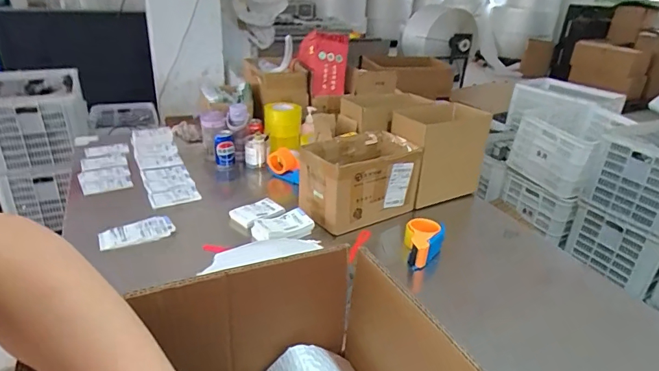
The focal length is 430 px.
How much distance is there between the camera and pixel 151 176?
1.284 meters

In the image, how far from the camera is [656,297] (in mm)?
1779

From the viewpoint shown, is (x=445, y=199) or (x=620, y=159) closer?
(x=445, y=199)

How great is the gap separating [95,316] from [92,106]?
8.283 feet

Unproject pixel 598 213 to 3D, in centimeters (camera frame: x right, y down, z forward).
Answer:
(118.9, 12.2, 191.1)

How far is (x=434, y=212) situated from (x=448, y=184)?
0.105m

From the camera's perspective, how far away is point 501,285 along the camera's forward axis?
113.9 centimetres

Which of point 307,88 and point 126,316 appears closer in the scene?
point 126,316

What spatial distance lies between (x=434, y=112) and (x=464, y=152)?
0.640ft

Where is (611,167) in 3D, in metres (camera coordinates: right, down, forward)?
(1.186, -0.075, 1.815)

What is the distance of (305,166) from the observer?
1097 millimetres

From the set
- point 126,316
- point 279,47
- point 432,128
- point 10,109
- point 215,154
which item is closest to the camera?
point 126,316

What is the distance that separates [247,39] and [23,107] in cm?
137.0

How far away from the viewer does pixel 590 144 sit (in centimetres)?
186.1

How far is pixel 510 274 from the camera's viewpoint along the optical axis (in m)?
1.132

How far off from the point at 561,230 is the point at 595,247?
0.166 metres

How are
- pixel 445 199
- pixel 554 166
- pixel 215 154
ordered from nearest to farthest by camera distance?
pixel 445 199
pixel 215 154
pixel 554 166

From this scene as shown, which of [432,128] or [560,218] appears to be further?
[560,218]

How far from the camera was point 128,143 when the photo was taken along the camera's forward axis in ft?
4.731

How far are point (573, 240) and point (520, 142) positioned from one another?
53.3 centimetres

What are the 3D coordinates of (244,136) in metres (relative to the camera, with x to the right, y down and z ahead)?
(-0.286, -0.165, 1.458)

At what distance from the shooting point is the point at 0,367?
1.473m

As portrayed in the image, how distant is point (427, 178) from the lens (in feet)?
3.891
